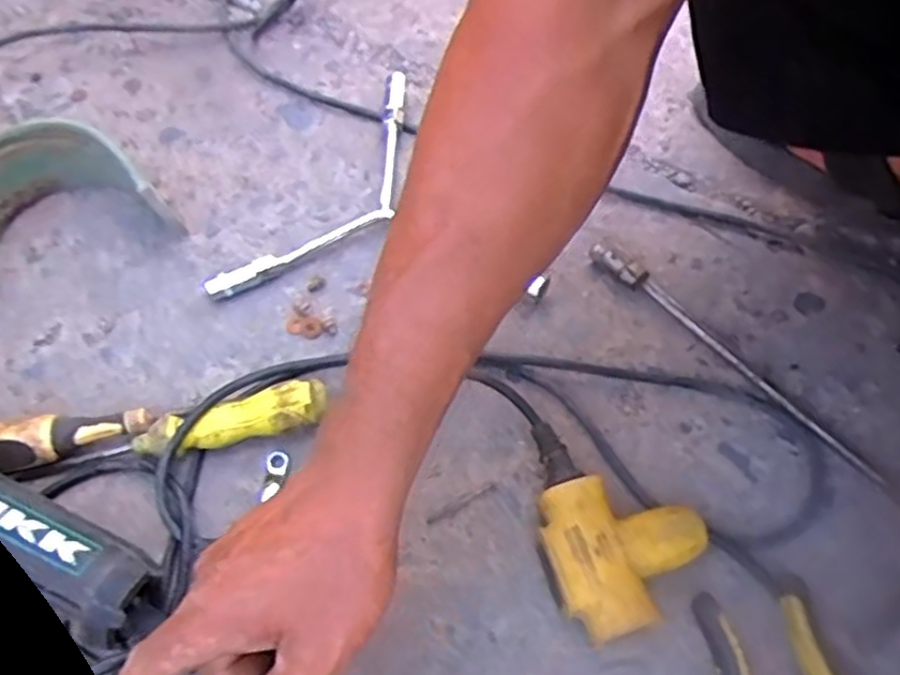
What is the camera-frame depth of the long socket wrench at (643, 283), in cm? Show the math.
Edge pixels: (591, 247), (880, 475)
Physical span parallel to the image plane ~ 23.8 cm
Apparent span = sqrt((880 - 591)**2 + (475 - 247)**2) = 368 px
Focal length ~ 760 px
Distance from the camera = focal length * physical span / apparent span = 760 * 23.8 / 368 = 49.2 cm
